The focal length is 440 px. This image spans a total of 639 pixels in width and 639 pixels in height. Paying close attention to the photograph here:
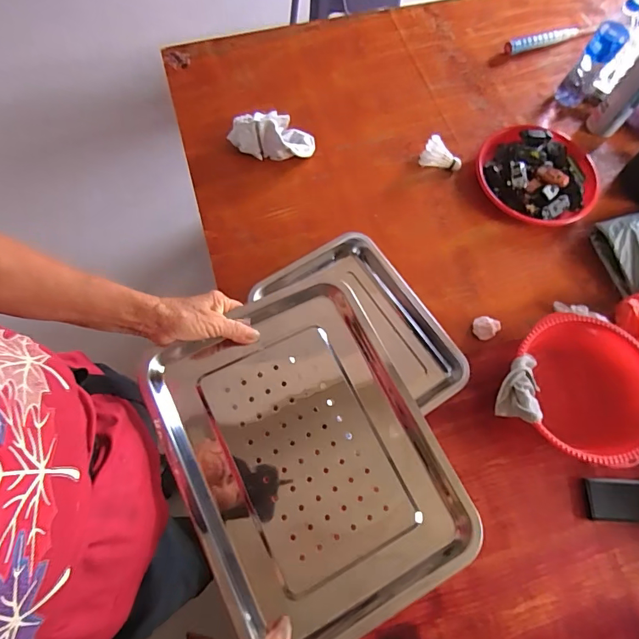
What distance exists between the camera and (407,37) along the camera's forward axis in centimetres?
110.3

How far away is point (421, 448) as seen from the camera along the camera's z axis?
494 mm

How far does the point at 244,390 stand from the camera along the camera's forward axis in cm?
49.2

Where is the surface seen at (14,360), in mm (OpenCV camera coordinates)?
(-212, 29, 304)

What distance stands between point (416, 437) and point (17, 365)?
0.389 metres

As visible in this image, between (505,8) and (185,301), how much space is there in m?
1.232

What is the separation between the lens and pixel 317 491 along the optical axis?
1.520 feet

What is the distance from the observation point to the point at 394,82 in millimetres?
1042

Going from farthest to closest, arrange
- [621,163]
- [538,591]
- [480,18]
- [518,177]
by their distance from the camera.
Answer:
[480,18], [621,163], [518,177], [538,591]

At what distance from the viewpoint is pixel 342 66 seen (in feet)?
3.448

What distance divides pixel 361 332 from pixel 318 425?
0.124 metres

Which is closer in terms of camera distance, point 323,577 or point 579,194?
point 323,577

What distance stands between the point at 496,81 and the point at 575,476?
35.23 inches

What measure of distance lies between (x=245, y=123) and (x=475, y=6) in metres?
0.740

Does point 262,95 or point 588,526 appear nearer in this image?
point 588,526

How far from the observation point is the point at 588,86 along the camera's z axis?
990 mm

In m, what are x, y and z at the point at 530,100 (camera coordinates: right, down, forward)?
(0.508, -0.528, 1.056)

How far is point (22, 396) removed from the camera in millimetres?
290

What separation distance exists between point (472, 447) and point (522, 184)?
1.776ft

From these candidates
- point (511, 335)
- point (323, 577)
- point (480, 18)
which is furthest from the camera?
point (480, 18)

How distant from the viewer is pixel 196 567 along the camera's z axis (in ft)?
2.227

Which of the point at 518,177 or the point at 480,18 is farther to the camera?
the point at 480,18

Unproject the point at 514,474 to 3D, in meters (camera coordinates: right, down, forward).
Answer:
(0.324, 0.257, 0.728)
